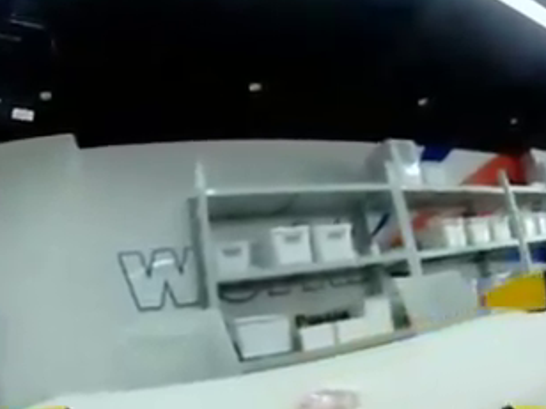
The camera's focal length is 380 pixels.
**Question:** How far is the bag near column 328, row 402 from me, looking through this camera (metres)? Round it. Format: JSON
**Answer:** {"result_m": 0.4}

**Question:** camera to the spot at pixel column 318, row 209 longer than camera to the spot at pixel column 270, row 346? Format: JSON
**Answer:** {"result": true}

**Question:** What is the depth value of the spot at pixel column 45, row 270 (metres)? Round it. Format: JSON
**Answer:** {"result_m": 2.4}

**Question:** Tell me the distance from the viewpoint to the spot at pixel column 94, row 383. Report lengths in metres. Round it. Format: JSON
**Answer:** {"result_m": 2.3}

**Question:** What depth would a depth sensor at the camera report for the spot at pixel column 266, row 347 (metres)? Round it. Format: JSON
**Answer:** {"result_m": 2.5}

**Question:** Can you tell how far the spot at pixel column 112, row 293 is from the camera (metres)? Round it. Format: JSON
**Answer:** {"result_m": 2.6}

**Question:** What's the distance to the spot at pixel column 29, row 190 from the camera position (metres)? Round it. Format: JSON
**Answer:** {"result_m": 2.6}

